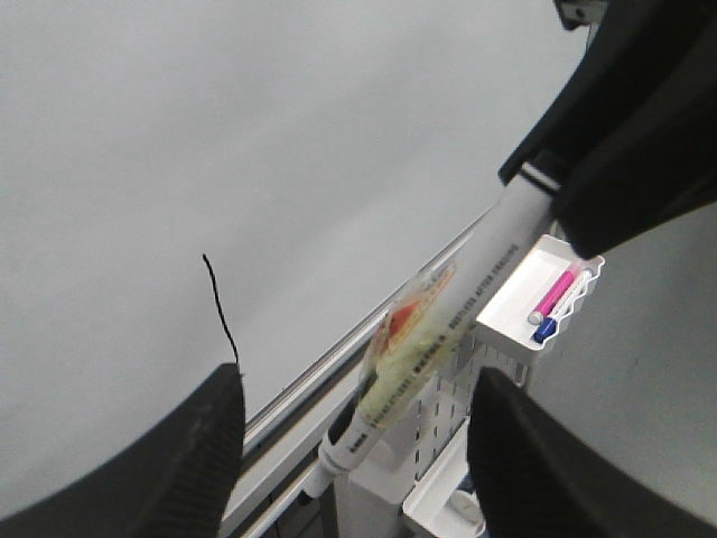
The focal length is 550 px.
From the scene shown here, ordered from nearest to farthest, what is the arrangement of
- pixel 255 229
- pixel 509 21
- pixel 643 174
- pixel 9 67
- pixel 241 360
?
pixel 643 174 → pixel 9 67 → pixel 255 229 → pixel 241 360 → pixel 509 21

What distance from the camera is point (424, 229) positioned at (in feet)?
1.384

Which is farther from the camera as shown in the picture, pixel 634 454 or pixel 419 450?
pixel 634 454

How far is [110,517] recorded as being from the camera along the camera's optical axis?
63 mm

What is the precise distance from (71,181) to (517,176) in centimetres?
14.9

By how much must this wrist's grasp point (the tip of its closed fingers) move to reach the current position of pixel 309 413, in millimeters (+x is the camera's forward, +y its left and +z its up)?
(282, 35, -86)

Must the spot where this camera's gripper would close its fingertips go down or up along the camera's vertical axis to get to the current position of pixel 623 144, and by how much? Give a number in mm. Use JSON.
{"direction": "up", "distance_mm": 57}

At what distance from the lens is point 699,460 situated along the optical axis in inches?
47.67

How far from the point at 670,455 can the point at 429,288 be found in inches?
52.24

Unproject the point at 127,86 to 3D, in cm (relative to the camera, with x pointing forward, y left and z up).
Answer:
(19.8, 8.2, 5.7)

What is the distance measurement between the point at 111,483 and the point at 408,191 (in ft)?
1.067

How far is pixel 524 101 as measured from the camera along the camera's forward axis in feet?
1.612

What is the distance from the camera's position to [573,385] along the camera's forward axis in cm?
137.4

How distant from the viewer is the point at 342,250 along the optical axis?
0.341 metres

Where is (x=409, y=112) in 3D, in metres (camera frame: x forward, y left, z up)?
(0.349, -0.032, 0.085)

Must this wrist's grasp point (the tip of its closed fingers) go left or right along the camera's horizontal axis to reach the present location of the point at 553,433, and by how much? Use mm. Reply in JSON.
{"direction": "right", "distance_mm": 31}

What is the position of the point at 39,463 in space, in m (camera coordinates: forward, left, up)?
(0.223, 0.128, -0.087)

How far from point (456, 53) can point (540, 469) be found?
336 millimetres

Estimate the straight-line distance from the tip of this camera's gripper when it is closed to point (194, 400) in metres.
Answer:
0.036

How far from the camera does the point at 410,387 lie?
0.157 meters

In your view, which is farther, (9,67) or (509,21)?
(509,21)

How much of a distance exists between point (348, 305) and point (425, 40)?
6.87 inches

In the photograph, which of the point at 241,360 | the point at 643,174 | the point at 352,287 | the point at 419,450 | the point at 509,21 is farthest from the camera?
the point at 419,450

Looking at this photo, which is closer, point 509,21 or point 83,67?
point 83,67

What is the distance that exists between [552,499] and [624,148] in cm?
8.5

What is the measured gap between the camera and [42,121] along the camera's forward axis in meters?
0.180

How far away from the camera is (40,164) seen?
0.184 m
